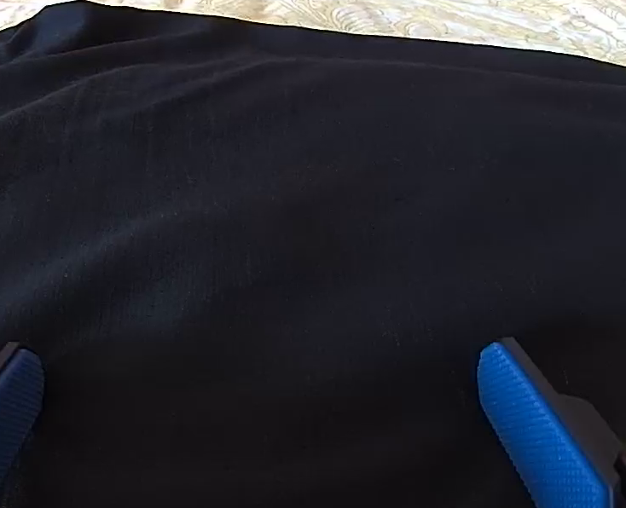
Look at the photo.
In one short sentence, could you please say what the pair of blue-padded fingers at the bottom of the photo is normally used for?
They are used for gripping and picking up objects.

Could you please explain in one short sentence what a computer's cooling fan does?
It moves air through the computer to keep its parts from overheating.

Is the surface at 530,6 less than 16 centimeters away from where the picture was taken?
no

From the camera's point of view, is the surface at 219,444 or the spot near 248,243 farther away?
the spot near 248,243

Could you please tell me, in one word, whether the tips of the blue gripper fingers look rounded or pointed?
Rounded

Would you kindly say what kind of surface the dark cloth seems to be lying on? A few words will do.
A pale, patterned fabric surface

